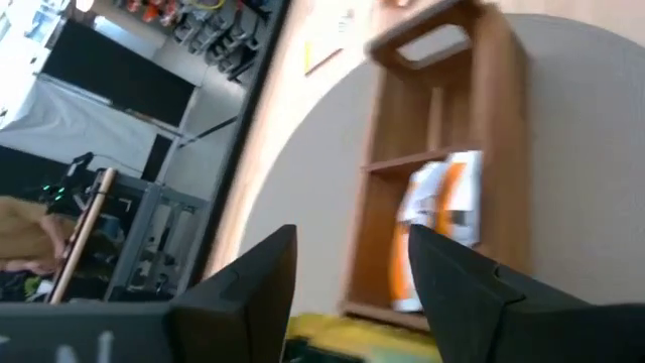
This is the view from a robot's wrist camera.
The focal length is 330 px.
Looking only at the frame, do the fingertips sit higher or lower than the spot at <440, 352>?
higher

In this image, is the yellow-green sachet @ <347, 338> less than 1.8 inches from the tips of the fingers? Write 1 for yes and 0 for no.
0

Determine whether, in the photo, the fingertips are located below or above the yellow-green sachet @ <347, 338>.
above

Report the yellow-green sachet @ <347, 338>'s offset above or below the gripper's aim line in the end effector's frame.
down: 2.3 inches

